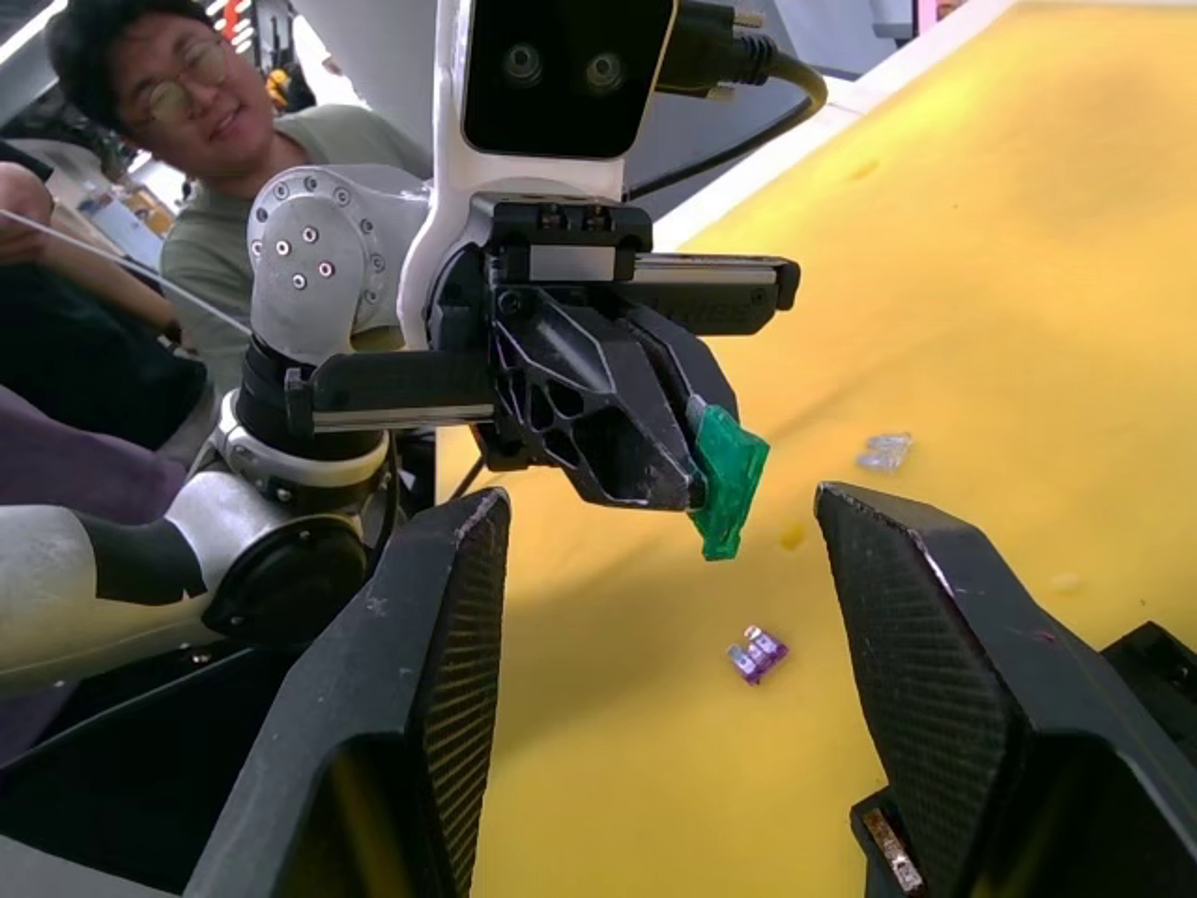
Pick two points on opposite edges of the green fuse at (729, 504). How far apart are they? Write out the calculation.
Actual size ≈ 2.0 cm
Opposite edges: (729, 414), (729, 558)
Apparent size = 558 − 414 = 144 px
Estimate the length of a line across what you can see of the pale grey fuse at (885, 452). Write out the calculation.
Actual size ≈ 2.0 cm
Opposite edges: (859, 452), (908, 452)
Apparent size = 908 − 859 = 49 px
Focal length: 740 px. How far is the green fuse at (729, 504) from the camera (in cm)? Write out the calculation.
Depth = focal length × actual size / apparent size = 740 × 2.0 / 144 = 10.3 cm
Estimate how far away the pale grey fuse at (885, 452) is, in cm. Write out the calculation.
Depth = focal length × actual size / apparent size = 740 × 2.0 / 49 = 30.2 cm
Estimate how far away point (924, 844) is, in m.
0.071
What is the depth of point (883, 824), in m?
0.186
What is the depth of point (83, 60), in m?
0.809
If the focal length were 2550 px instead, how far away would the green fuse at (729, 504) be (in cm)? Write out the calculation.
Depth = focal length × actual size / apparent size = 2550 × 2.0 / 144 = 35.4 cm
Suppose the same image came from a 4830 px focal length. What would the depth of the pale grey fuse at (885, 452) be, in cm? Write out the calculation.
Depth = focal length × actual size / apparent size = 4830 × 2.0 / 49 = 197.1 cm
